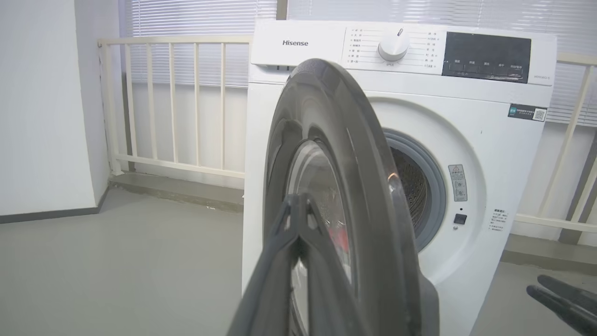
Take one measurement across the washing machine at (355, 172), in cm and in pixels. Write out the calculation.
Actual size ≈ 59.6 cm
Endpoints: (245, 163), (524, 187)
Size in the image = sqrt((524 - 245)^2 + (187 - 163)^2) = 280 px
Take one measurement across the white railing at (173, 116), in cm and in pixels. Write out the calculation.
Actual size ≈ 84.6 cm
Endpoints: (172, 167), (175, 36)
Size in the image = sqrt((175 - 172)^2 + (167 - 36)^2) = 131 px
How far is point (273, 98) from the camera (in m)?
0.50
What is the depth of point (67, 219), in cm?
127.1
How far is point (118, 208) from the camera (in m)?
1.46
